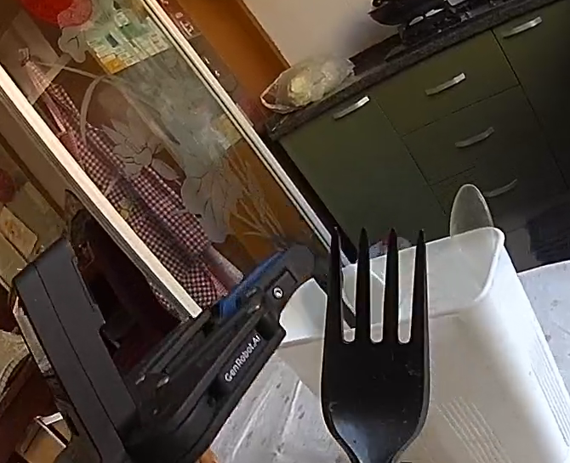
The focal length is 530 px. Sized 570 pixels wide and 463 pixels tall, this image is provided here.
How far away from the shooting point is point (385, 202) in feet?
6.611

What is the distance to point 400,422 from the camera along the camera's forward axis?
114 mm

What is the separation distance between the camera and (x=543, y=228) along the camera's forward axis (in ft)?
5.875

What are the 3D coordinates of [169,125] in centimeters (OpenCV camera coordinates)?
(-35.7, -33.9, 158.6)

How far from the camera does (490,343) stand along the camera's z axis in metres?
0.223

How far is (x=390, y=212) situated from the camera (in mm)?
2034

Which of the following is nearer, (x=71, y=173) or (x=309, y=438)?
(x=309, y=438)

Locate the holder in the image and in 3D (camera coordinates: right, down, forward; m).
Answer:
(496, 384), at (0.103, 0.073, 0.234)

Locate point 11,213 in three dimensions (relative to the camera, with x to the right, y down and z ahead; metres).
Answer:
(-2.063, -0.244, 3.602)

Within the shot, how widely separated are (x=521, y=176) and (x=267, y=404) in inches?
61.73

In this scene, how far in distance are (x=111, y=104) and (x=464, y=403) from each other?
4.539ft

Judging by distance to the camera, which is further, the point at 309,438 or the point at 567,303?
the point at 309,438

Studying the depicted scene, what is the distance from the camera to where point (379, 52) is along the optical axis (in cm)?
203.4

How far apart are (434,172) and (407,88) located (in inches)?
13.43

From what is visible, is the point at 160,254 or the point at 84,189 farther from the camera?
the point at 160,254

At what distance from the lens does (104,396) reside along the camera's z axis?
7.61 inches

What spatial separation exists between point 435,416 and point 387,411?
7.01 inches

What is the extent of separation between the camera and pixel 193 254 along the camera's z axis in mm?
1440
